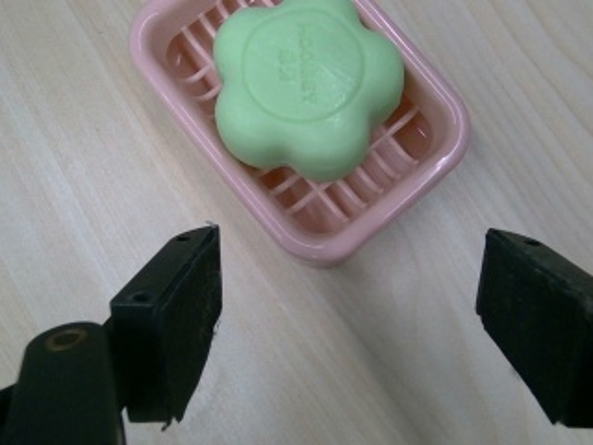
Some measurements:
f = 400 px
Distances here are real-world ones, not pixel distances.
A straight line from point (123,280) to point (158,75) would be 0.087 m long.
The real-world distance between point (215,28) and point (492,39) is approximately 0.123 m.
Point (215,28) has a depth from the camera of 0.168 m.
In camera coordinates, point (408,345) has a depth of 0.168 m.
From point (108,151) to point (312,217) it is 0.098 m.
Point (123,280) has a depth from the camera of 0.176 m.
Between point (108,151) and point (158,75), the one lying at greater depth is point (108,151).
